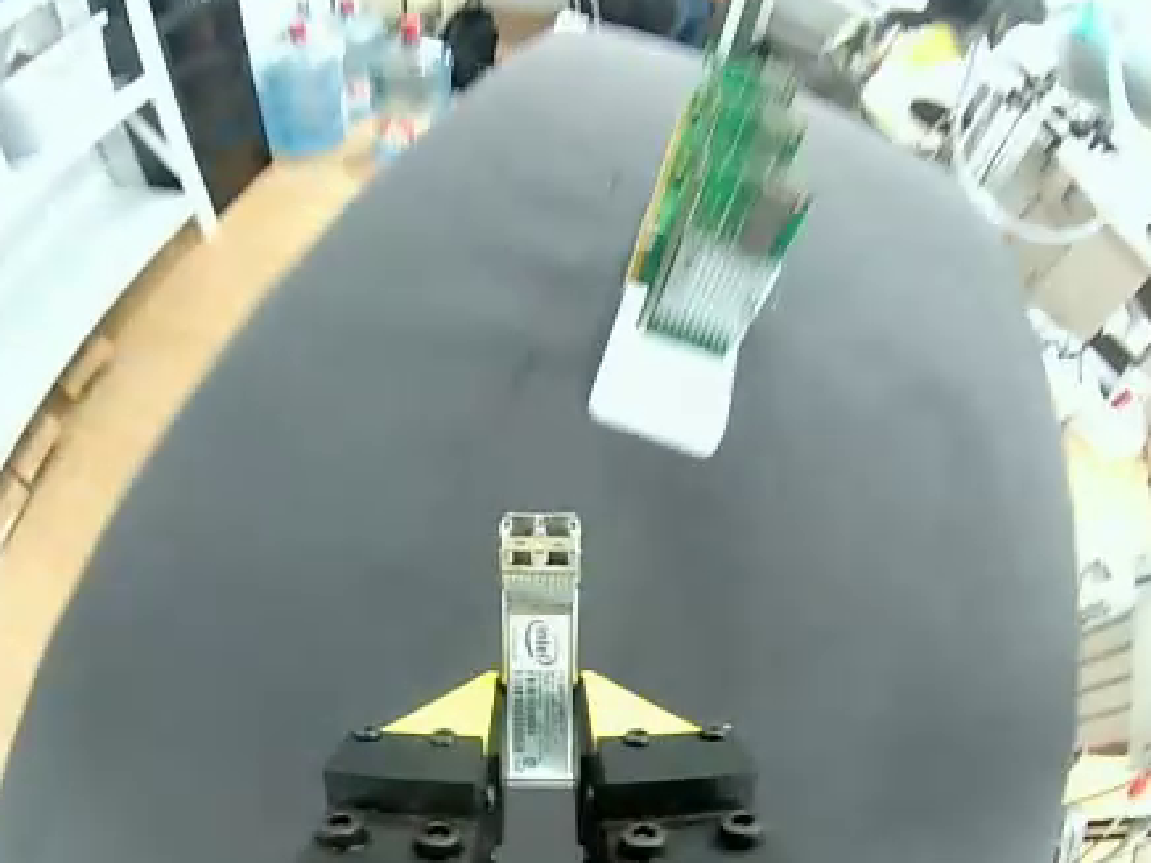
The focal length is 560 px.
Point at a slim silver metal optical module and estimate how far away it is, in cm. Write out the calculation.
Position in the image: (539, 542)
Opposite edges: (502, 650), (576, 650)
Size in the image = 576 - 502 = 74 px
Actual size ≈ 1.6 cm
Distance = focal length * actual size / size in the image = 560 * 1.6 / 74 = 12.1 cm
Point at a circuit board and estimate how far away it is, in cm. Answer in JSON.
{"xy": [727, 212], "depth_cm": 21.6}
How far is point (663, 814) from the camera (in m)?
0.07
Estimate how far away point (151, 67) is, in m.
0.82
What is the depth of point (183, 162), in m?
1.11
